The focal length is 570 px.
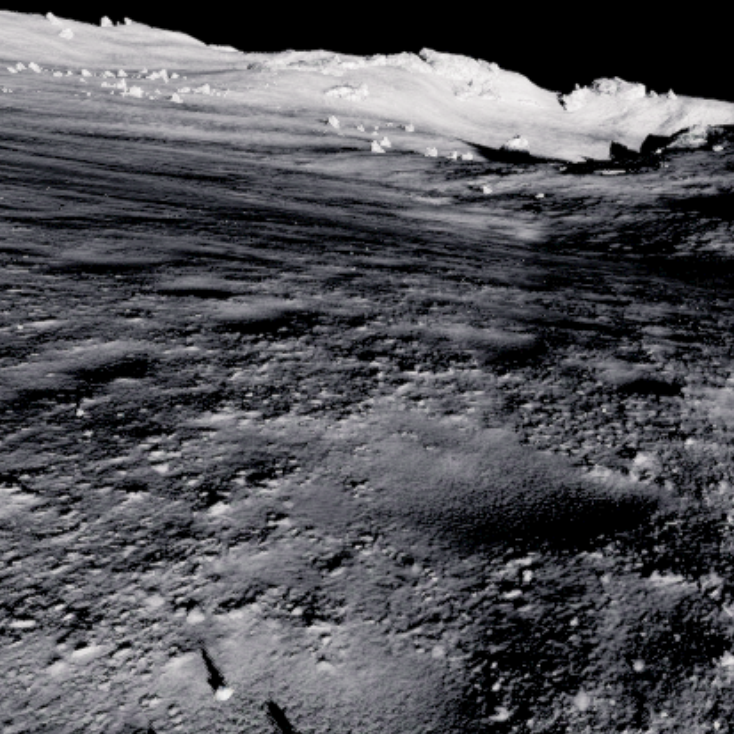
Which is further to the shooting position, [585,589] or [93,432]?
[93,432]

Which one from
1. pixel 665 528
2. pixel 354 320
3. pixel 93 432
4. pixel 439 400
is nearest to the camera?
pixel 665 528

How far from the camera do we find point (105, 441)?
2916 millimetres

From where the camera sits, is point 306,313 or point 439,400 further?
point 306,313

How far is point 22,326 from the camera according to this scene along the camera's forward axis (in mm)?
4184

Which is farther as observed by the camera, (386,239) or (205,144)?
(205,144)

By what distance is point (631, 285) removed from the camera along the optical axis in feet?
34.6

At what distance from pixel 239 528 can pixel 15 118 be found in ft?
194

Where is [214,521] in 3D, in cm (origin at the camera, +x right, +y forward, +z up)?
(-60, 240, -63)

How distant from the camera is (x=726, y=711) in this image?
1653 millimetres

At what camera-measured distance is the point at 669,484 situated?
9.74 ft

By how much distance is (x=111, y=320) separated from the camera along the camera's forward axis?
15.0 ft

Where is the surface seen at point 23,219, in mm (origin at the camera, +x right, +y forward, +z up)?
(-4225, 7935, 1843)

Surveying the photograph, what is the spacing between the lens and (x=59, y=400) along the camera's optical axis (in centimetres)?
327

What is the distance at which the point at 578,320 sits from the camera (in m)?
6.57

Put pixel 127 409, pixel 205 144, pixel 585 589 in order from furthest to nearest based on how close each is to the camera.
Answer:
pixel 205 144 > pixel 127 409 > pixel 585 589

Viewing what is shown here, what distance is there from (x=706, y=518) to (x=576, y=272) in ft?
30.9

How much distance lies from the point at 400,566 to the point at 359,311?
12.1 ft

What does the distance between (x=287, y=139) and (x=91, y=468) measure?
7183 centimetres

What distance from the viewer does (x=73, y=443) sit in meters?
2.87

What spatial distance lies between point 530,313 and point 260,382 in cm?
395

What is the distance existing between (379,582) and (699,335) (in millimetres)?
6258

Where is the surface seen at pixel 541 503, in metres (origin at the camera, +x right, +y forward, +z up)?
(0.87, 2.69, -0.68)
